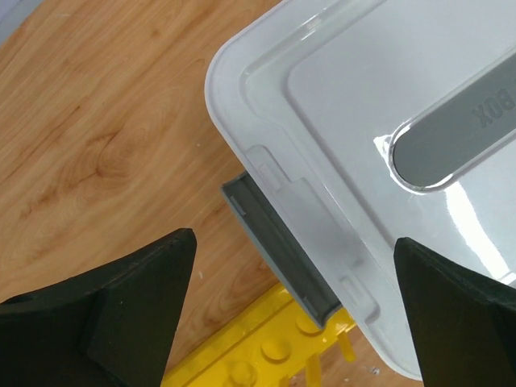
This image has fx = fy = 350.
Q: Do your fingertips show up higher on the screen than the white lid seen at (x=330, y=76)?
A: no
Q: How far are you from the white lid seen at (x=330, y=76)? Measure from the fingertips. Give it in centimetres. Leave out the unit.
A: 8.3
